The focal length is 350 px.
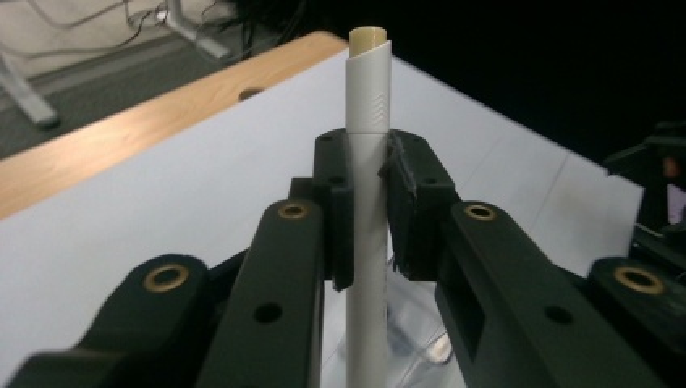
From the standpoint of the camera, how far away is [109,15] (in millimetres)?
1689

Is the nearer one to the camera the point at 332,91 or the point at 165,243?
the point at 165,243

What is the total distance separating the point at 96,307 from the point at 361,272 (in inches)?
10.88

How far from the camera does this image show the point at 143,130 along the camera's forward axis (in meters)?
0.435

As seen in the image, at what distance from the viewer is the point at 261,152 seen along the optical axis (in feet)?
1.375

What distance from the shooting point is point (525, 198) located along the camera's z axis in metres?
0.450

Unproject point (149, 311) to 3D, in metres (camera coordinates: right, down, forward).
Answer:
(-0.029, 0.018, 0.053)

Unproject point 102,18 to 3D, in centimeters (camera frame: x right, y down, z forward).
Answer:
(-114.9, -84.1, 166.4)

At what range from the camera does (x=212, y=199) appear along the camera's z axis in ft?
1.195

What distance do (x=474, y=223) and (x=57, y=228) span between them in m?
0.375

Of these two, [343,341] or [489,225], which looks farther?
[343,341]

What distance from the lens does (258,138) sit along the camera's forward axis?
1.424ft

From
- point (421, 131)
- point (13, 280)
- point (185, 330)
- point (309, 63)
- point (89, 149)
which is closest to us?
point (185, 330)

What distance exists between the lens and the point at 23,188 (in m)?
0.355

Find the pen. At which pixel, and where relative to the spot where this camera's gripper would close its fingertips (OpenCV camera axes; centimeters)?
[368, 185], offset (0.2, 0.2, -0.8)

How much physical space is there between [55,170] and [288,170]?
249 mm

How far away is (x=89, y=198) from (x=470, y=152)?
45.3cm

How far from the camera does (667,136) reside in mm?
360
